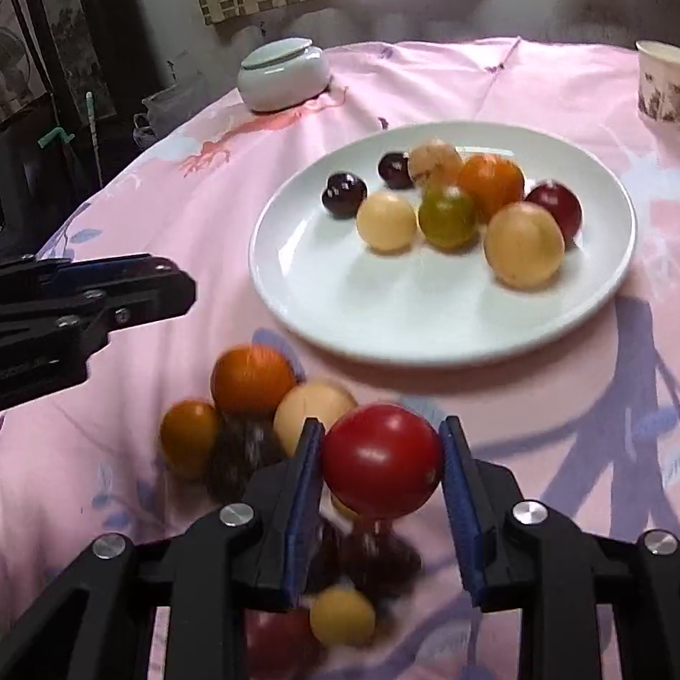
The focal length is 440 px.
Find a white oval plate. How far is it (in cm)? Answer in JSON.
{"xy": [432, 308], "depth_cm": 25.4}
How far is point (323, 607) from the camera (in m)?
0.140
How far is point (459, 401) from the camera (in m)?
0.218
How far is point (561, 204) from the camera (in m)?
0.246
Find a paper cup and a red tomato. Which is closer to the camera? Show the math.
Paper cup: pixel (668, 72), depth: about 31.7 cm
Red tomato: pixel (380, 460), depth: about 10.0 cm
Comparison: 10.0 < 31.7
Closer: red tomato
